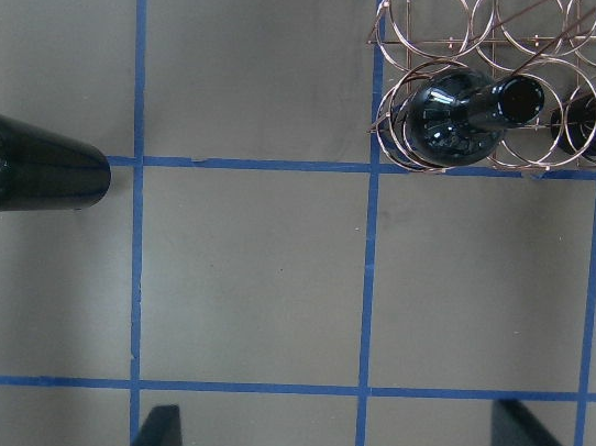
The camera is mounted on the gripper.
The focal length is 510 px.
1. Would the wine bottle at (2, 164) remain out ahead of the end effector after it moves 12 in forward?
No.
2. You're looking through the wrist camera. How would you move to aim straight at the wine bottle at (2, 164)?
8.0 in left, 3.2 in up.
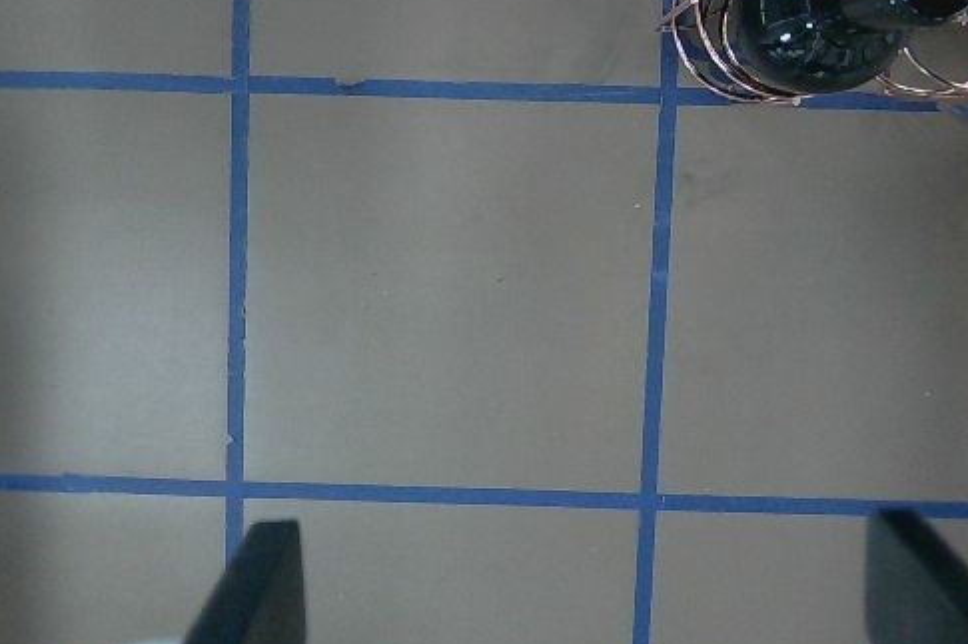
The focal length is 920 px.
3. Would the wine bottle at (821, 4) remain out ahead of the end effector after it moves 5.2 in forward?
Yes.
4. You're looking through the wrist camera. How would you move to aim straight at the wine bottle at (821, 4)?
4.0 in right, 4.4 in up.
